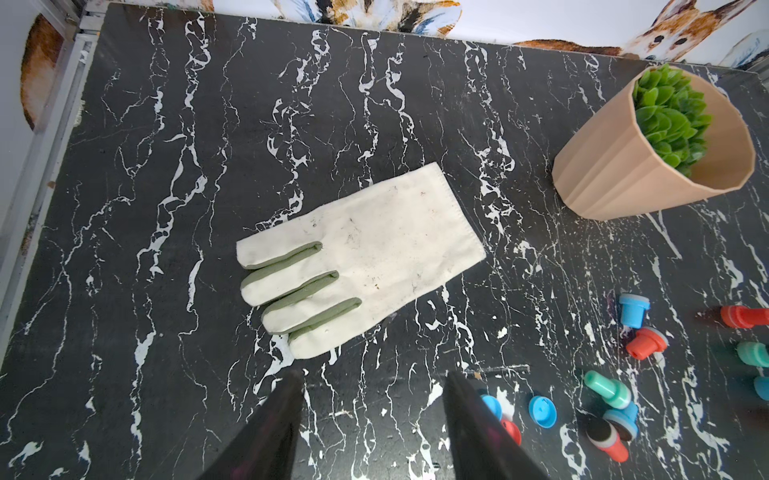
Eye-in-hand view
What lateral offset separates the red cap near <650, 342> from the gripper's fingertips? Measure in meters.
0.311 to the right
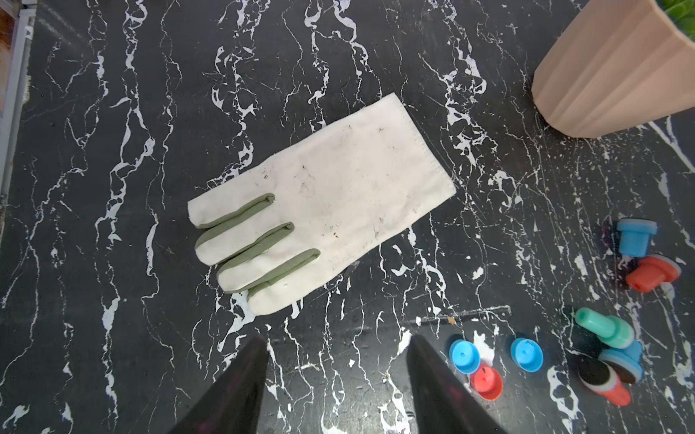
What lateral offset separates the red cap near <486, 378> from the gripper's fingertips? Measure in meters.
0.138 to the right
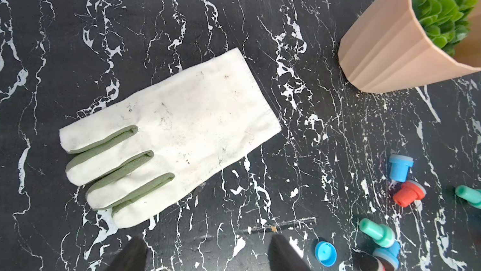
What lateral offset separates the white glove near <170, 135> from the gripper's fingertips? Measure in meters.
0.049 to the left
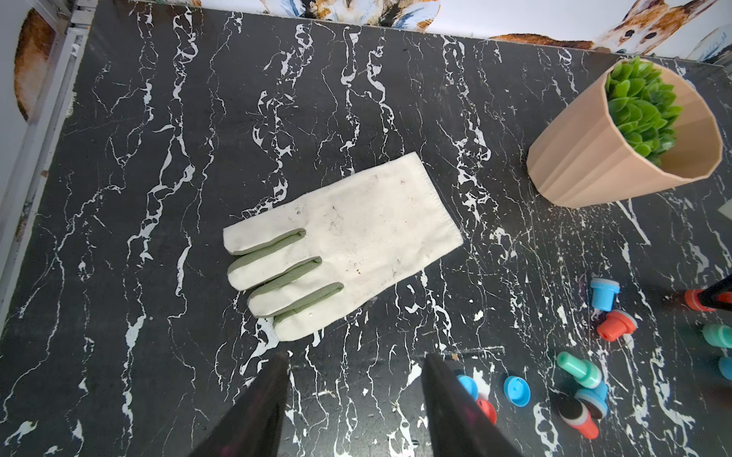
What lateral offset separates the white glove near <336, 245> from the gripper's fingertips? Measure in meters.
0.024 to the left
